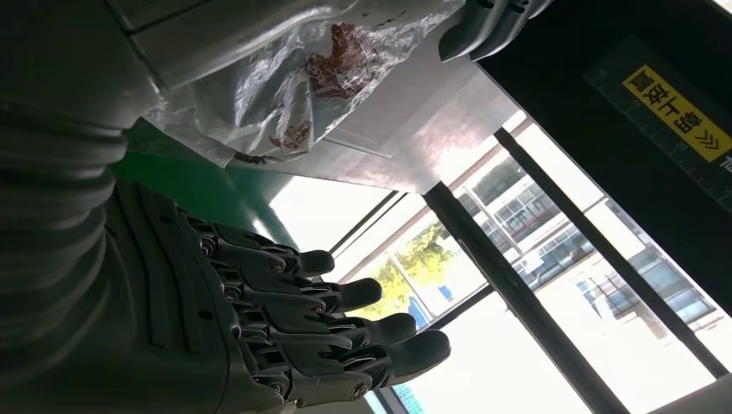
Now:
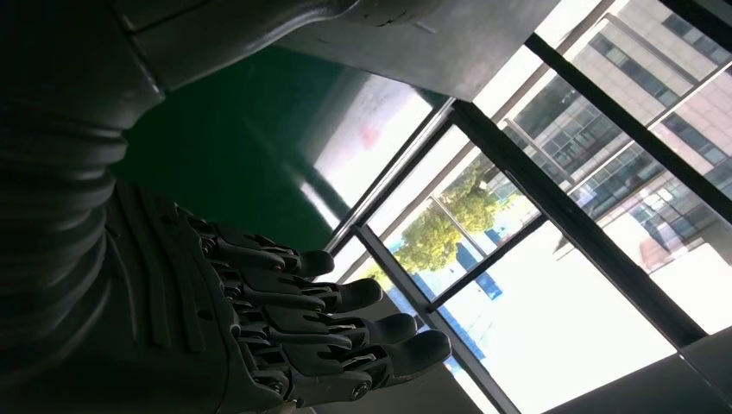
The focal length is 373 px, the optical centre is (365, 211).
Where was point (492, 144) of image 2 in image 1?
[448, 212]
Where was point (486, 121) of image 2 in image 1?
[443, 188]
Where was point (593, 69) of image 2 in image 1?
[542, 156]
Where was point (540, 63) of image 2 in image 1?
[496, 143]
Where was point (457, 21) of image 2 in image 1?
[412, 141]
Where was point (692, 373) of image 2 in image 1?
out of view
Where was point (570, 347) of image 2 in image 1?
out of view
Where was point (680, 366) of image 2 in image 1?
out of view
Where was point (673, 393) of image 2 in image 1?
out of view
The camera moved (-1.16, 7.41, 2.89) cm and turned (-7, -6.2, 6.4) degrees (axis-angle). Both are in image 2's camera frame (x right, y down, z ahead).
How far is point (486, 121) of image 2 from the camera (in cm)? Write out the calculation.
Match in image 1: (443, 188)
Lens distortion: small
With the camera's turn undone = (443, 188) rotated by (7, 6.2, -6.4) degrees = (482, 129)
Parallax in y = 129 − 121 = 8 px, too small to triangulate
Depth ≈ 280.4 cm
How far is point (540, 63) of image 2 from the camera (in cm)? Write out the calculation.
Match in image 1: (496, 143)
Lens distortion: small
With the camera's turn undone = (496, 143) rotated by (7, 6.2, -6.4) degrees = (537, 72)
Parallax in y = 72 − 63 = 9 px, too small to triangulate
Depth ≈ 264.6 cm
